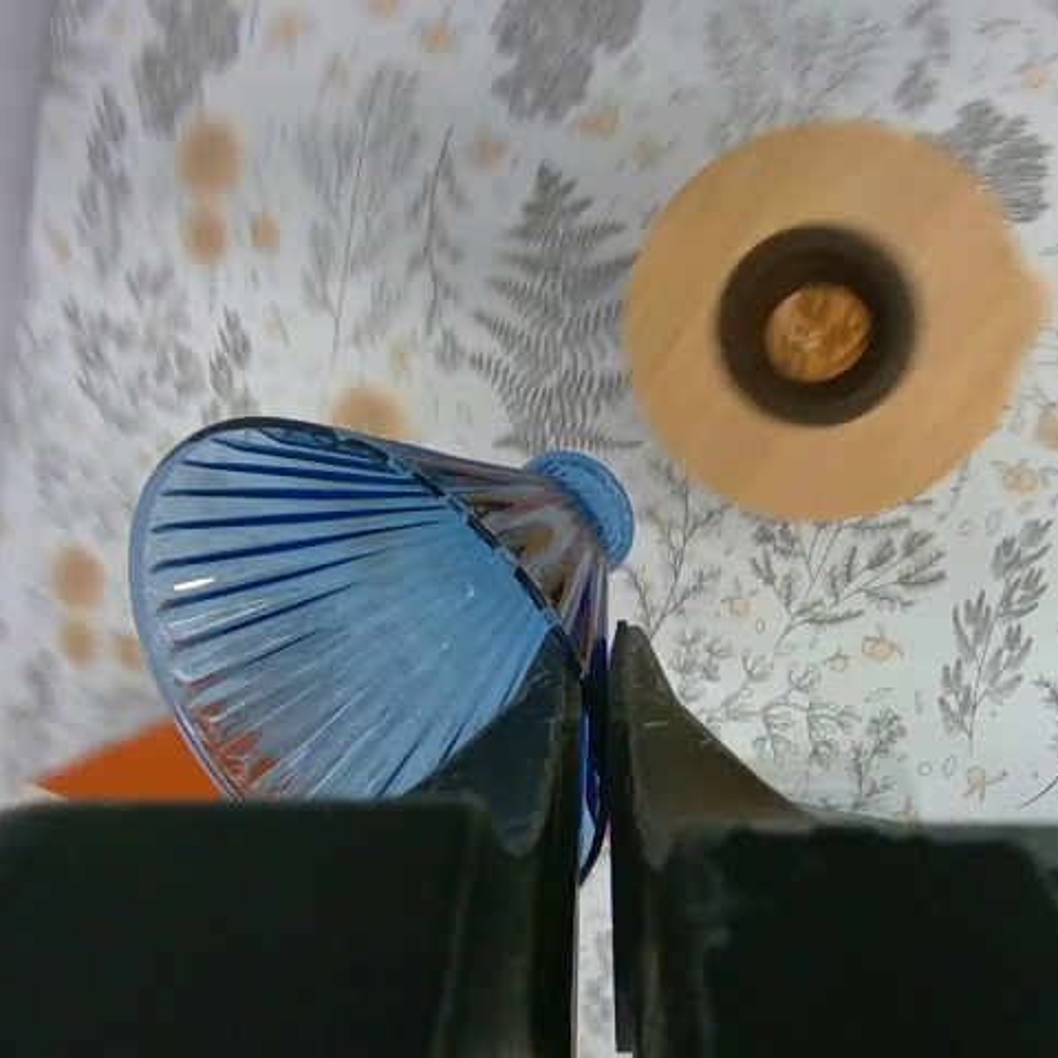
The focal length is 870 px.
In the real world, how wide is the disc? In millimetres, please. A rough figure will do. Tell me briefly.

It measures about 117 millimetres.

